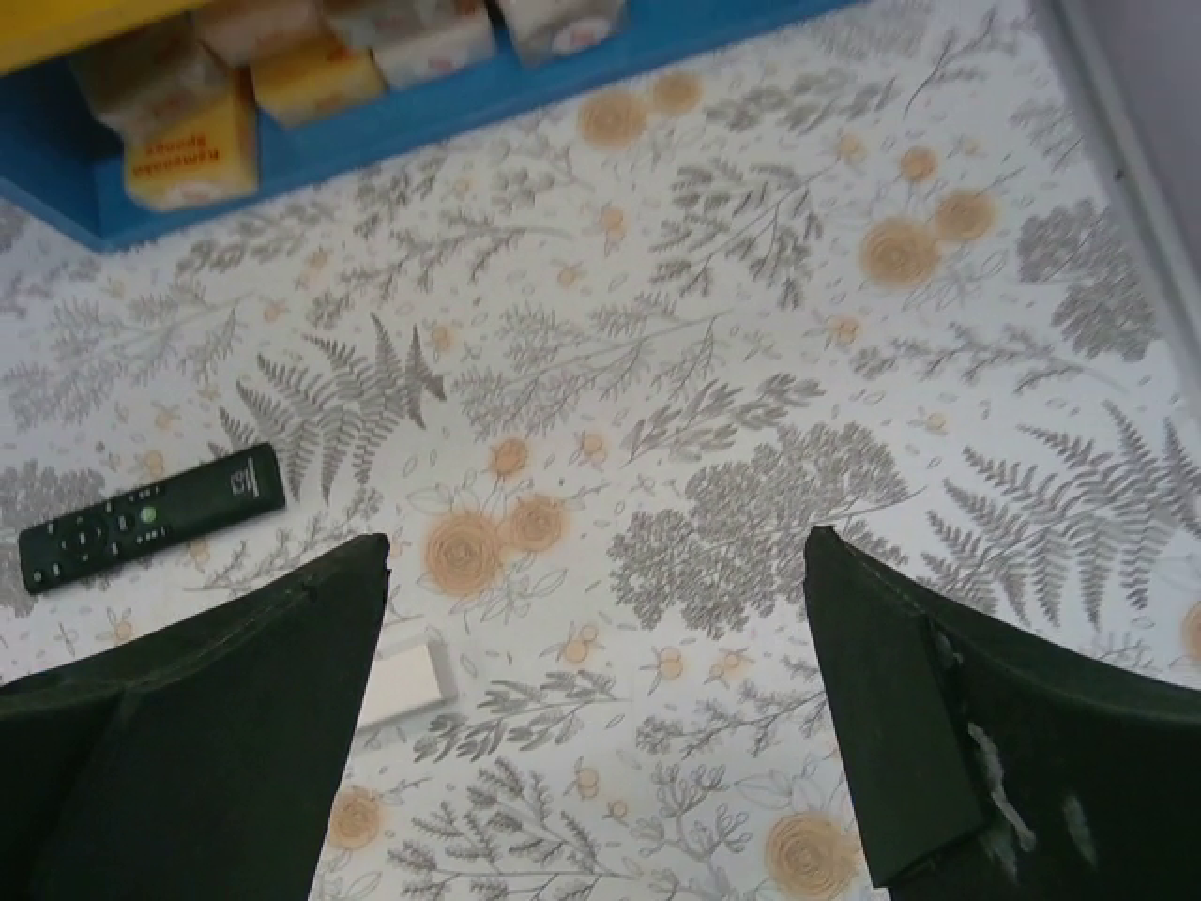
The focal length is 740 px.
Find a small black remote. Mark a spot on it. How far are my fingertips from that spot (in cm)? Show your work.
Where the fingertips would meet: pixel (594, 553), depth ≈ 14.9 cm
Small black remote: pixel (231, 488), depth ≈ 39.6 cm
Forward = object depth − fingertip depth = 39.6 − 14.9 = 24.7 cm
Right of the fingertips ≈ -19.8 cm
Down from the fingertips ≈ -0.3 cm
Total distance = √(forward² + right² + down²) = √(24.7² + (-19.8)² + (-0.3)²) = 31.7 cm
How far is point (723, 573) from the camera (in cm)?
36.8
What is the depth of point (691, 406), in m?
0.388
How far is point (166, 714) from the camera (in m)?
0.074
